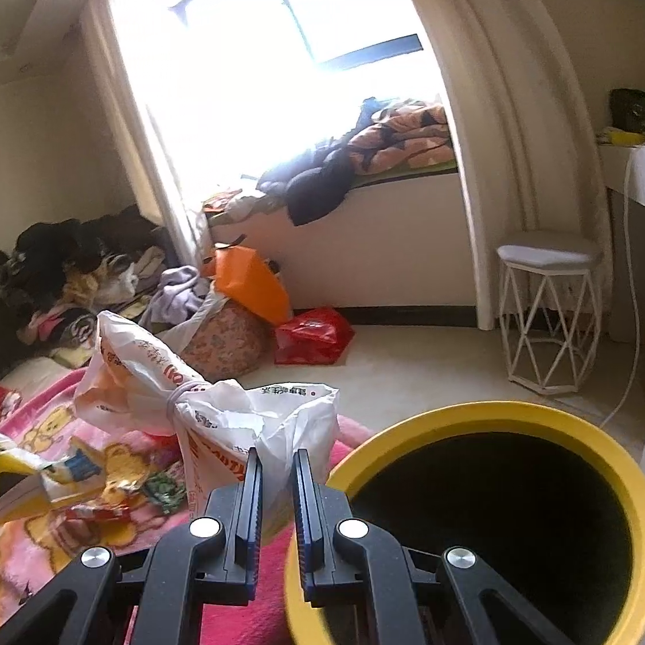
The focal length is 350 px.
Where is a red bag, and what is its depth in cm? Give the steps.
Pixel: (313, 339)
Opposite edges: (276, 336), (352, 336)
Size in the image = 352 − 276 = 76 px
Real size ≈ 35.5 cm
Distance = focal length × real size / size in the image = 350 × 35.5 / 76 = 163.5 cm
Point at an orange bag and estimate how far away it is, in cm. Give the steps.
Pixel: (243, 276)
Opposite edges: (216, 257), (289, 304)
Size in the image = √((289 − 216)² + (304 − 257)²) = 87 px
Real size ≈ 41.1 cm
Distance = focal length × real size / size in the image = 350 × 41.1 / 87 = 165.3 cm
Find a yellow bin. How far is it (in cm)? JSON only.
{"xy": [524, 483], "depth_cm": 25.3}
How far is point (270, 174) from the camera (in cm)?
156.4
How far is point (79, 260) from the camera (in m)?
1.531
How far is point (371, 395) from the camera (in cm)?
123.1
